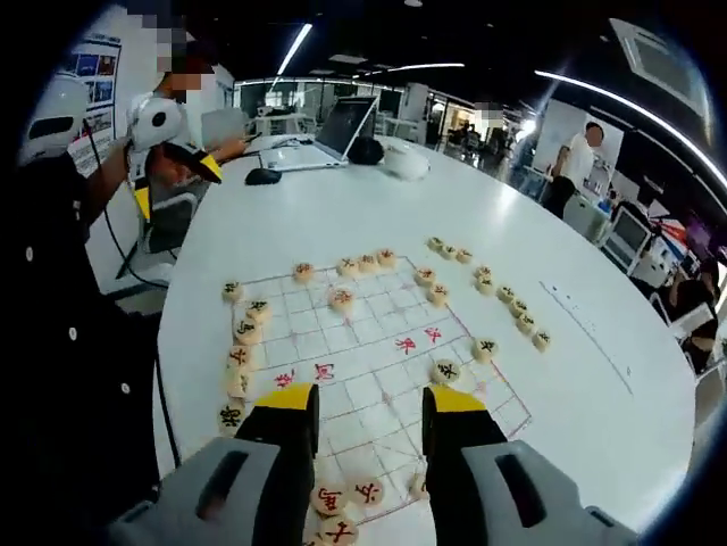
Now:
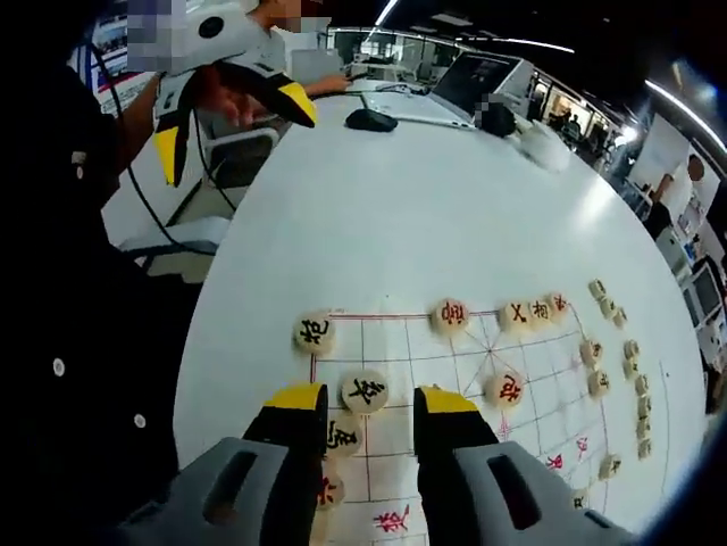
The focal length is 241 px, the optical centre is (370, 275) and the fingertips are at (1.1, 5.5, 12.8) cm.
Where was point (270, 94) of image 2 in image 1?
[196, 165]
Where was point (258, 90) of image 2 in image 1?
[188, 162]
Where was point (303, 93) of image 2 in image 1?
[214, 162]
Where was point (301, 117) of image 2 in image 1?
[216, 178]
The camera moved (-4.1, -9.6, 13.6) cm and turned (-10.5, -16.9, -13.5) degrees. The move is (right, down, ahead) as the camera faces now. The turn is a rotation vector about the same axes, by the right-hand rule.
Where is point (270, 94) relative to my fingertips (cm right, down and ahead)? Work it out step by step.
In image 1: (196, 165)
Lens distortion: too large to triangulate
Depth ≈ 14.4 cm
Right of the camera ≈ -8.2 cm
Down from the camera ≈ -14.9 cm
From the fingertips = (right, down, depth) - fingertips = (-8.2, -14.9, 14.4) - (1.1, 5.5, 12.8) = (-9.3, -20.4, 1.6) cm
Between the fingers? no
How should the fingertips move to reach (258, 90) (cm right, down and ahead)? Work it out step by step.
In image 1: (188, 162)
Lens distortion: too large to triangulate
Depth ≈ 14.7 cm
Right of the camera ≈ -9.8 cm
Down from the camera ≈ -16.3 cm
From the fingertips = (right, down, depth) - fingertips = (-9.8, -16.3, 14.7) - (1.1, 5.5, 12.8) = (-10.9, -21.8, 1.9) cm
Between the fingers? no
